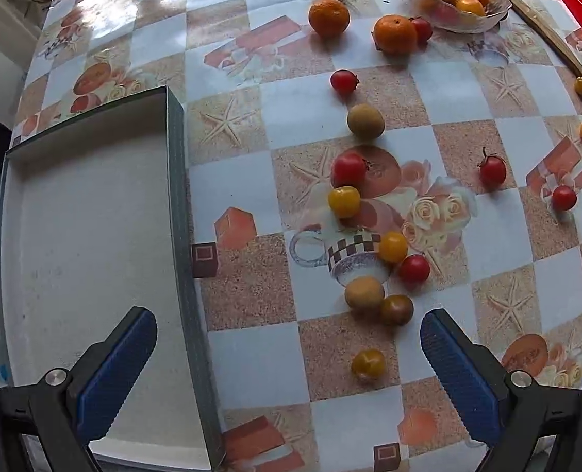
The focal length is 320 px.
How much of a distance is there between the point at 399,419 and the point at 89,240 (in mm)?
288

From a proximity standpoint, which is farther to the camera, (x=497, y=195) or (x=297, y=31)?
(x=297, y=31)

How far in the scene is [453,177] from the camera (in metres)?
0.22

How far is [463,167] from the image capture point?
22.2 centimetres

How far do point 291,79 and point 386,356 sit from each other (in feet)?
0.76

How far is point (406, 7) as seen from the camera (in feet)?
0.82

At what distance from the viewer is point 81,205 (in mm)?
241

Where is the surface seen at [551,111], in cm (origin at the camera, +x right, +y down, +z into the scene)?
(26.3, -11.9, 22.1)

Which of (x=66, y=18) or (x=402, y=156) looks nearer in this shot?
(x=402, y=156)

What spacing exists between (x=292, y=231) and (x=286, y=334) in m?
0.07

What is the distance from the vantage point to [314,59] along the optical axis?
9.69 inches

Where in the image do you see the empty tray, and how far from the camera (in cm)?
(87,278), 22.9 cm

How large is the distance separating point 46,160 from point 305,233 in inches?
10.88

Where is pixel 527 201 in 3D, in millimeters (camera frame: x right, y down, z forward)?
(199, -26, 213)

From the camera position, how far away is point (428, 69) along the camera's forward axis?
237 mm

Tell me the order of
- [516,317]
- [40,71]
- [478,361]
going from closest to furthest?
[478,361]
[516,317]
[40,71]

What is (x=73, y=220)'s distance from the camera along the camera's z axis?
0.24m

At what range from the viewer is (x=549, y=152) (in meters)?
0.22
